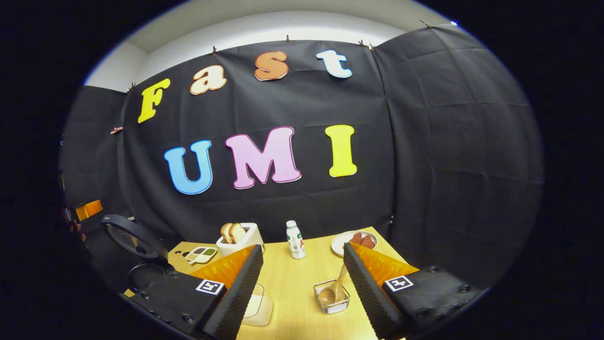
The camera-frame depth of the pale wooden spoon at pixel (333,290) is 299 mm.
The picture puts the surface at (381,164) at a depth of 905 mm.
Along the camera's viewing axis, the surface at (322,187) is 867 mm out.
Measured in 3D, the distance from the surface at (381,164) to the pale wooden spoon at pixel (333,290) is 817 mm.
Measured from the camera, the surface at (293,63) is 806 mm away.
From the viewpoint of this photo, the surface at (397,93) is 831 mm away.
